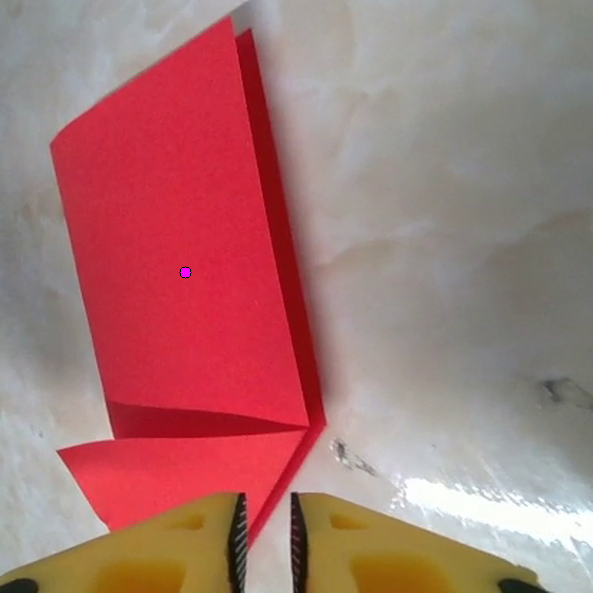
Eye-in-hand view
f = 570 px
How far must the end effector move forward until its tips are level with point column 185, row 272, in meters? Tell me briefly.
About 0.077 meters.
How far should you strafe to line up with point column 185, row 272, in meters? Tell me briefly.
Roughly 0.022 meters to the left.
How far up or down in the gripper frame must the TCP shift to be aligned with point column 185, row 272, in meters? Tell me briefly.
Estimate: 0.013 meters up.
